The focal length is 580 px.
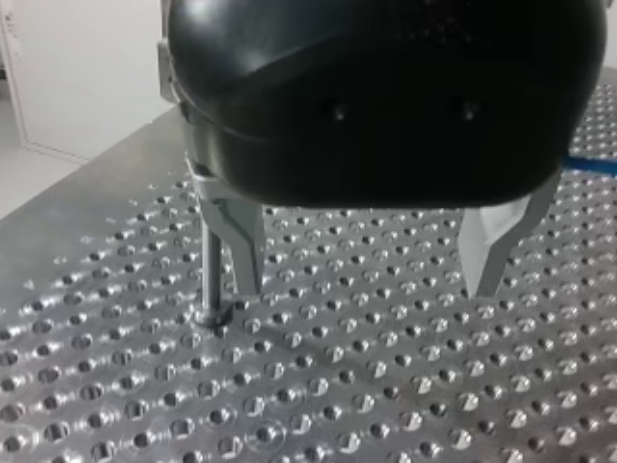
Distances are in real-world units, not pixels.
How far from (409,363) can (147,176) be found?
202 mm

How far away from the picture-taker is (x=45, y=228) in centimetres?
31.6

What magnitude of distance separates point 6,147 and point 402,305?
1.667 m

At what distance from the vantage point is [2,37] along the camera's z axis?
151.0cm

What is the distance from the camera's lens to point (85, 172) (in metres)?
0.364

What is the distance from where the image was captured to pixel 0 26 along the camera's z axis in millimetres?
1492

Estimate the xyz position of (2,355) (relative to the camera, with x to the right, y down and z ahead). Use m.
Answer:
(-0.127, 0.052, 0.246)

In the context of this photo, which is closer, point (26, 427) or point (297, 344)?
point (26, 427)

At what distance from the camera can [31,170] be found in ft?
5.214

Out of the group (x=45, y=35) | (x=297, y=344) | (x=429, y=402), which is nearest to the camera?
(x=429, y=402)

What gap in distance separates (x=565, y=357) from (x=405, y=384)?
8.2 cm

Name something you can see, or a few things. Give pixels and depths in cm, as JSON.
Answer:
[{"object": "post", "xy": [213, 271], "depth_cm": 25.8}]

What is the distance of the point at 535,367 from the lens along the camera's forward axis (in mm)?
266

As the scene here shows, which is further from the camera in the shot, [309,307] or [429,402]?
[309,307]

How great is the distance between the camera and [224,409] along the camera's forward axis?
233 millimetres

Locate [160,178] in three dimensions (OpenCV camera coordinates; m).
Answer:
(-0.092, -0.033, 0.367)

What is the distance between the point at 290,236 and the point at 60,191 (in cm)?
13.7

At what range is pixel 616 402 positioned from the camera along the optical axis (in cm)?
25.4
